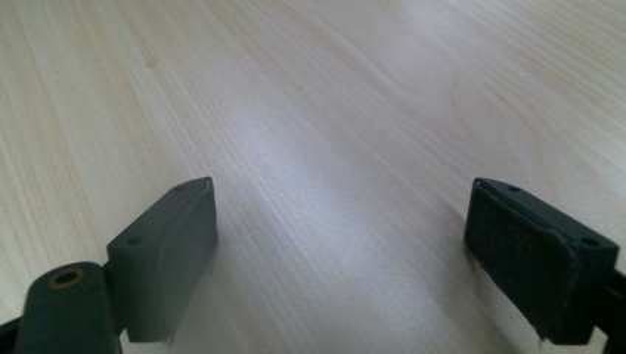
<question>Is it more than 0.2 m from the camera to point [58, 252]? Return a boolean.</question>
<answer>False</answer>
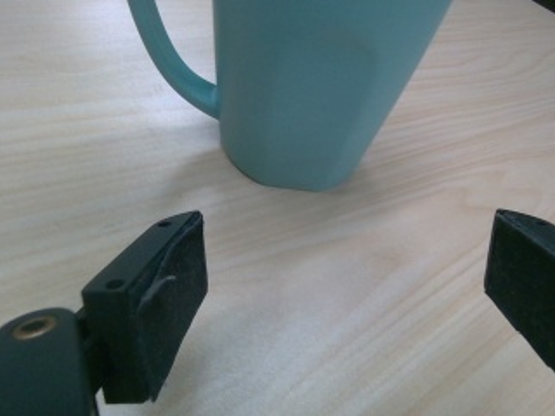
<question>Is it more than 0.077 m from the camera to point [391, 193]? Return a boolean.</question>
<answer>True</answer>
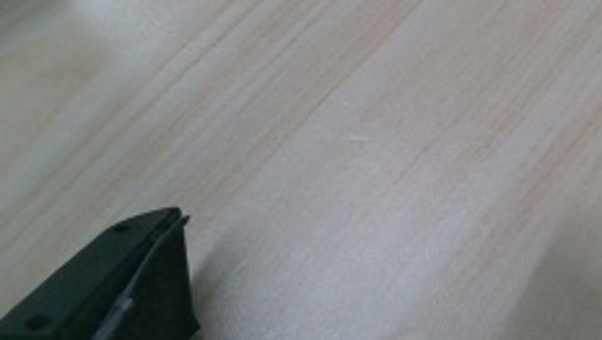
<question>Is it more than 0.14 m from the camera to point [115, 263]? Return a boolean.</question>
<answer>False</answer>
